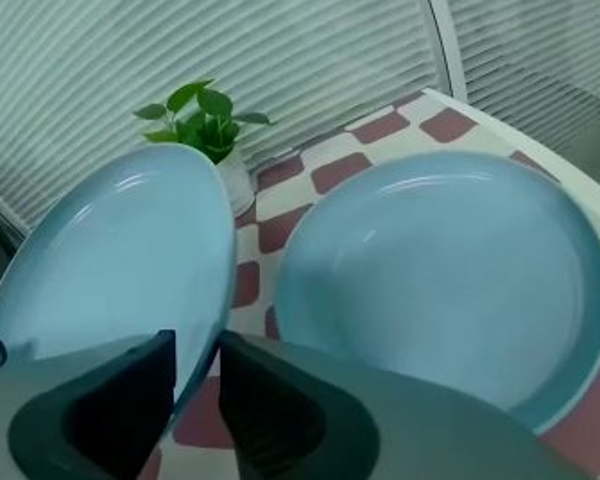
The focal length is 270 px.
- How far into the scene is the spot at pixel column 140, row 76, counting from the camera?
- 0.354 meters
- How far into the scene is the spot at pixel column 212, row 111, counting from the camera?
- 0.338 meters
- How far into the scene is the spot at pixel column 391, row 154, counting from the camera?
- 0.376 meters
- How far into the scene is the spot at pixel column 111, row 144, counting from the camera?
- 0.420 meters
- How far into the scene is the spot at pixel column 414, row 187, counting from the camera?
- 0.282 meters
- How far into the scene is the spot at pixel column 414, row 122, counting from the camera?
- 0.401 meters
